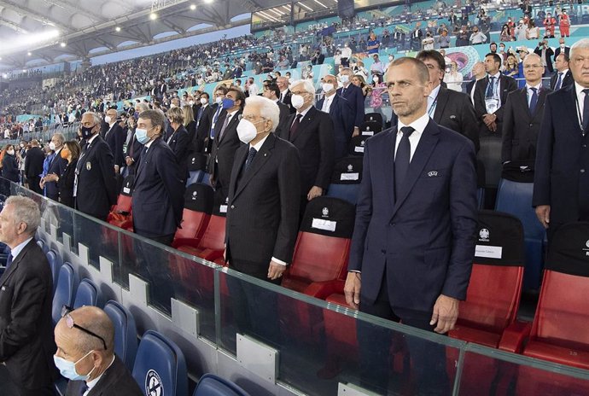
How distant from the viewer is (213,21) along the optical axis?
25703mm

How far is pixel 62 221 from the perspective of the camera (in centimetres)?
384

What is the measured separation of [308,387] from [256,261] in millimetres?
835

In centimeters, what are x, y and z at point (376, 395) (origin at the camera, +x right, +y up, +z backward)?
(24, -58, -129)

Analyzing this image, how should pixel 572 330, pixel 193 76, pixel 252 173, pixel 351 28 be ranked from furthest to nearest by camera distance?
pixel 193 76 → pixel 351 28 → pixel 252 173 → pixel 572 330

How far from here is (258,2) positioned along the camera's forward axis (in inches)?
923

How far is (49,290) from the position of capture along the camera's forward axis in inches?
91.9

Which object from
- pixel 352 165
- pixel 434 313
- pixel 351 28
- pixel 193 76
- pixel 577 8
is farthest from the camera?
pixel 193 76

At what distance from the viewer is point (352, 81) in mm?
4828

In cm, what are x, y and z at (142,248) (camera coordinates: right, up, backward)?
(-84, -28, -243)

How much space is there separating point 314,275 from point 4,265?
329cm

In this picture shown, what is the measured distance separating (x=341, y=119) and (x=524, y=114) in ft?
5.58

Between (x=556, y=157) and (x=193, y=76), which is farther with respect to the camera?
(x=193, y=76)

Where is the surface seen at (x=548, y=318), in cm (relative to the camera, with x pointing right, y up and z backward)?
(107, -51, -184)

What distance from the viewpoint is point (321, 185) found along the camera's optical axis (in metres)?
3.22

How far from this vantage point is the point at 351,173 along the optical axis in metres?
3.80

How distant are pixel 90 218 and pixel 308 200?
1586mm

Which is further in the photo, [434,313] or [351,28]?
[351,28]

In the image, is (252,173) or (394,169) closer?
(394,169)

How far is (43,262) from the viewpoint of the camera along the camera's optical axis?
2.32m

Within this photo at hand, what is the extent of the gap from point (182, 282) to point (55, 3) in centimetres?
3042

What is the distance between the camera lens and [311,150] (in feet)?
10.9

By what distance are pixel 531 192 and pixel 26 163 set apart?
26.3 feet
